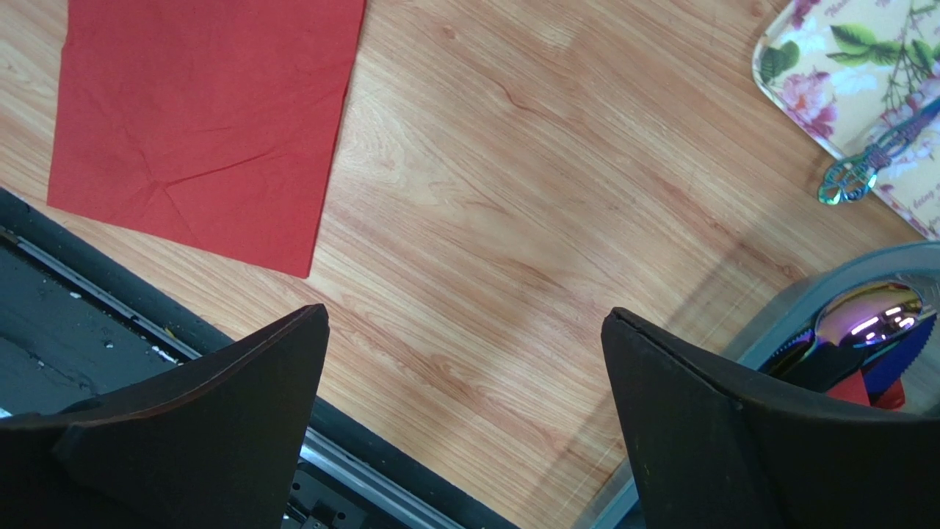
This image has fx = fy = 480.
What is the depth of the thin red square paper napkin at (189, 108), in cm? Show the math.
Physical size ≈ 19.9 cm
Edges: (60, 81), (336, 139)
Apparent size = √((336 − 60)² + (139 − 81)²) = 282 px
Distance from the camera = focal length × physical size ÷ apparent size = 480 × 19.9 ÷ 282 = 33.9 cm
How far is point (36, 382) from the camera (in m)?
0.360
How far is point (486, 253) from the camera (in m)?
0.316
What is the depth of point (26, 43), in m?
0.322
